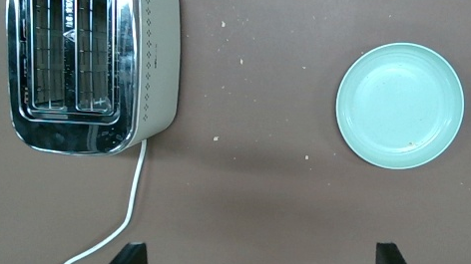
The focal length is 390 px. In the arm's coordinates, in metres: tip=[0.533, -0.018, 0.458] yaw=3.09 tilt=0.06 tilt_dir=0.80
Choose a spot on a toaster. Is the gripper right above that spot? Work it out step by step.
Toaster: pixel (95, 18)
Spot straight below the gripper: (292, 105)
Gap right in the image ≈ -0.234 m
Gap up in the image ≈ 0.132 m
Image right, in the arm's axes = (cos(yaw), sin(yaw)) = (cos(3.09), sin(3.09)) = (-0.999, 0.052)
Image up, in the arm's axes = (-sin(yaw), cos(yaw)) = (-0.052, -0.999)
Move = gap right × image right + gap up × image up = -0.234 × (-0.999, 0.052) + 0.132 × (-0.052, -0.999) = (0.227, -0.144) m
New position = tip + move = (0.533, -0.018) + (0.227, -0.144) = (0.760, -0.162) m
Distance to move = √(0.227² + (-0.144)²) = 0.269 m
Lined up (within 0.02 m)? 0.269 ≥ 0.02, so no
